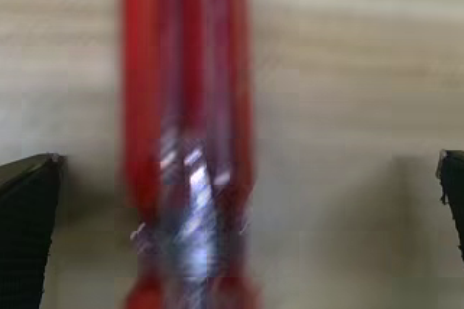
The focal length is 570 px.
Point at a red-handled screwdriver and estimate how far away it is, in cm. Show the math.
Position in the image: (192, 299)
Edges: (125, 150), (252, 149)
Apparent size = sqrt((252 - 125)^2 + (150 - 149)^2) = 127 px
Actual size ≈ 2.1 cm
Depth = focal length * actual size / apparent size = 570 * 2.1 / 127 = 9.4 cm
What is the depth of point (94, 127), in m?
0.103
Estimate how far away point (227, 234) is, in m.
0.091
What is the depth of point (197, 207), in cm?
9.0
